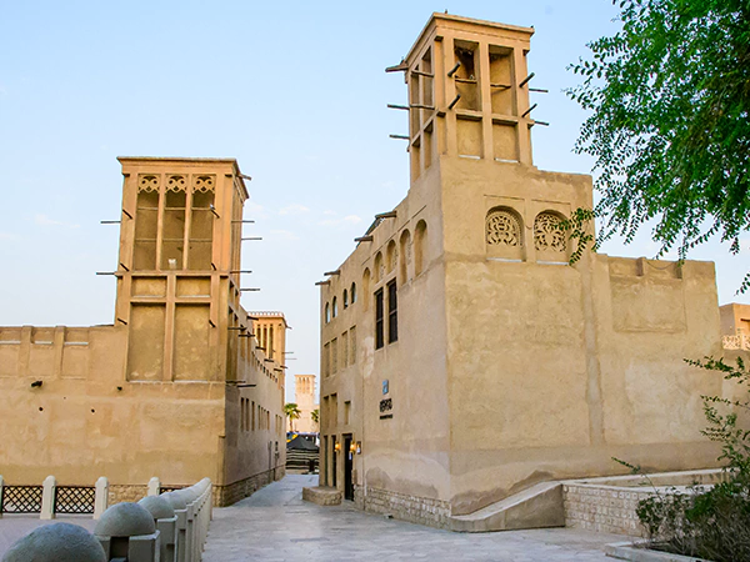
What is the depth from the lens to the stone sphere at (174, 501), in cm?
918.0
